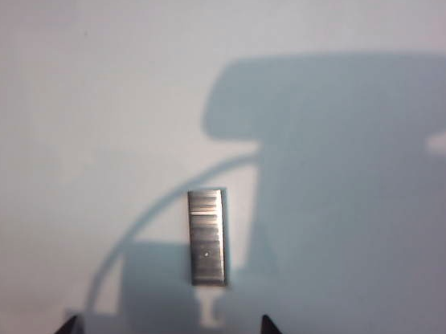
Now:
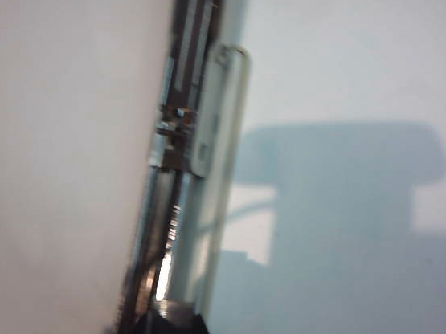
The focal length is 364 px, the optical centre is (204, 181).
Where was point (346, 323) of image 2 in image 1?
[49, 131]
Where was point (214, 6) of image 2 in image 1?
out of view
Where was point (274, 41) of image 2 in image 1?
out of view
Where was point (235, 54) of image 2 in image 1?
out of view
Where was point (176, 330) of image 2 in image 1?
moved
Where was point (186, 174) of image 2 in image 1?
out of view
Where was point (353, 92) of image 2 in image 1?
out of view
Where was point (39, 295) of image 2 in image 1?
out of view
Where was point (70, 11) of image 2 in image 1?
out of view
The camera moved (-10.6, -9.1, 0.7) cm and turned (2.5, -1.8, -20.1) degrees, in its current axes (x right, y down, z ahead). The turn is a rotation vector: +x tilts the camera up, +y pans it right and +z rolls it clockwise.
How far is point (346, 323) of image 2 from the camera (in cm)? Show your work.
Same point in image 1: (49, 131)
Lens distortion: small
Without the rotation = (49, 131) rotated by (-2.5, 1.8, 20.1) degrees = (87, 100)
Parallax in x = 87 - 346 = -259 px
Pixels from centre = 87 - 204 = -117 px
Depth = (focal length · move right - pixels from centre · move ahead) / parallax = (364 · (-10.6) - (-117) · 0.7) / (-259) = (-3858.4 - (-81.9)) / (-259) = -3776.5 / (-259) = 14.6 cm
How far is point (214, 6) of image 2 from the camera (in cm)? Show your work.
Same point in image 1: out of view, so can't triangulate
Estimated depth ≈ 14.0 cm
